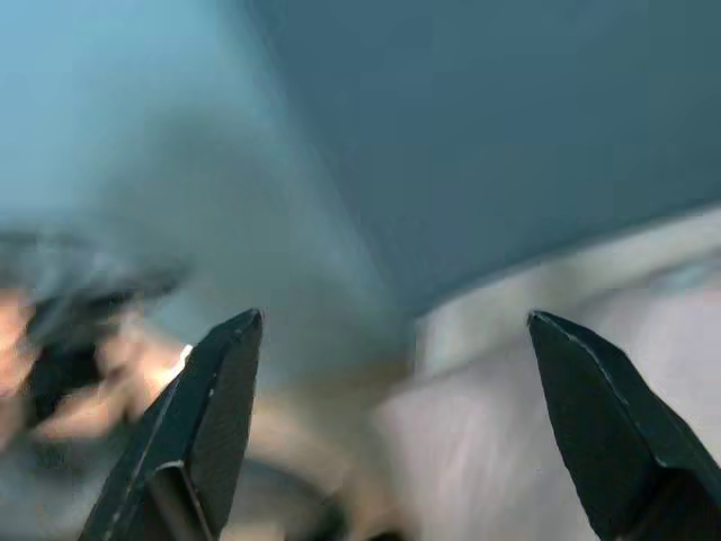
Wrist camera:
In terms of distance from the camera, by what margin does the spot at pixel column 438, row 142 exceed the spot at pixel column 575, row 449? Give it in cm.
25.9 centimetres
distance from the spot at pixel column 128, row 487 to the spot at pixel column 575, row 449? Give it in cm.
8.0 centimetres
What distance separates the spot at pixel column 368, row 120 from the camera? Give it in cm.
33.1 centimetres
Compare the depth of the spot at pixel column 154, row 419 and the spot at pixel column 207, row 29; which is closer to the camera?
the spot at pixel column 154, row 419
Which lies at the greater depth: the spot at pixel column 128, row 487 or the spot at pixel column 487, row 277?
the spot at pixel column 487, row 277
